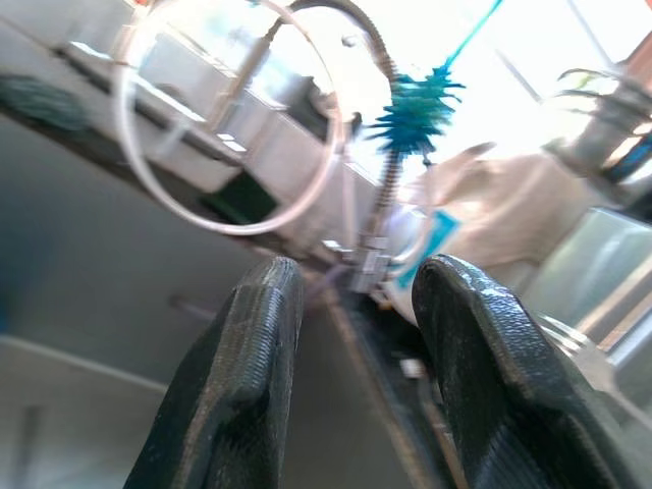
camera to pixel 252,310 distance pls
0.069 meters.
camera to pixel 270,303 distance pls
0.072 meters.
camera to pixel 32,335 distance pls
0.434 meters.
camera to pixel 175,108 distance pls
0.386 meters.
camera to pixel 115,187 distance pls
0.393 meters.
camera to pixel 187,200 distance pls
0.435 meters.
